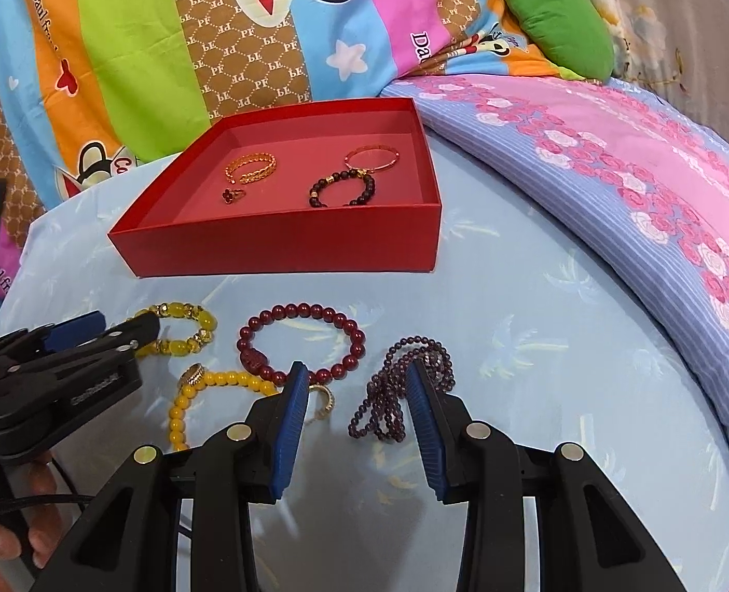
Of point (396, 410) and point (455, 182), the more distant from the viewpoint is point (455, 182).
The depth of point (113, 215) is 313 mm.
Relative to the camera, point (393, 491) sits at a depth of 120 mm.
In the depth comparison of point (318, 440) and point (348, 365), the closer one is point (318, 440).
